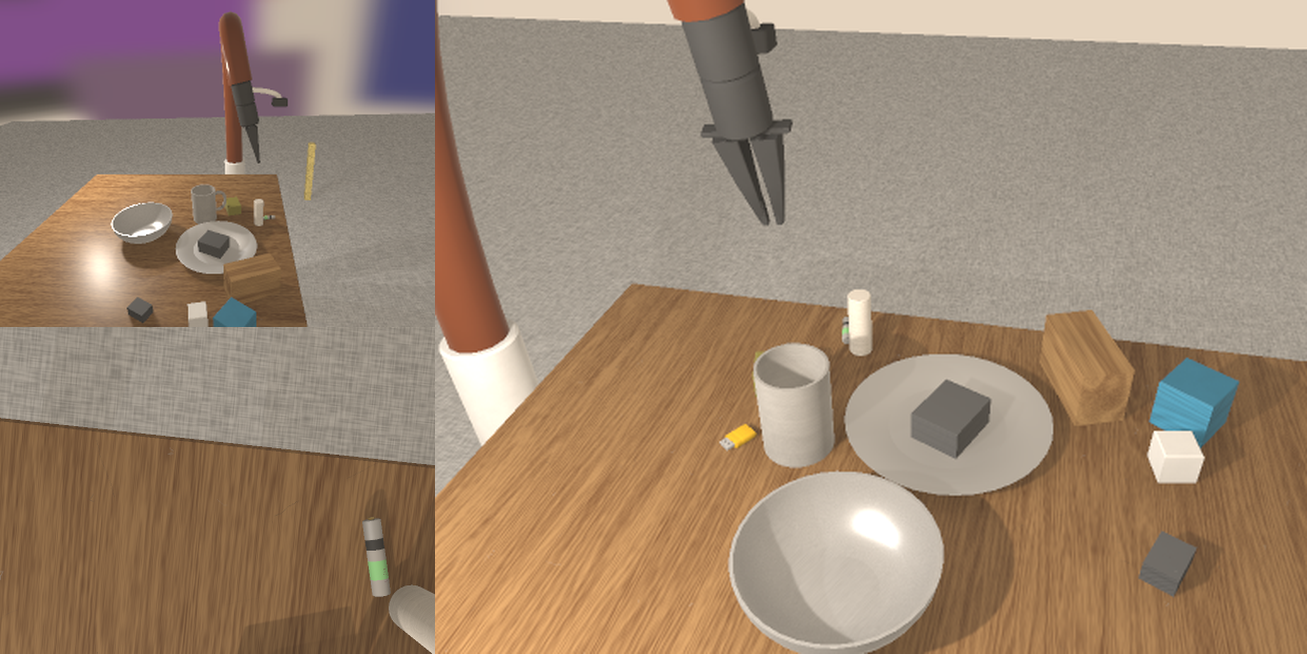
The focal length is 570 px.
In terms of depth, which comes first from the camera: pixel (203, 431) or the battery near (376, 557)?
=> battery near (376, 557)
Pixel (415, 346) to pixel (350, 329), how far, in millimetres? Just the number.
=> 129
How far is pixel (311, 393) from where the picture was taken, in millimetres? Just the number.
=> 1093
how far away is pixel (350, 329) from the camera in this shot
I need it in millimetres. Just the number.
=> 1091
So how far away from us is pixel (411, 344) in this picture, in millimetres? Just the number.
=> 1090
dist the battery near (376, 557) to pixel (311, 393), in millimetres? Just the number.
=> 813
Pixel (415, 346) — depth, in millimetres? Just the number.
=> 1090
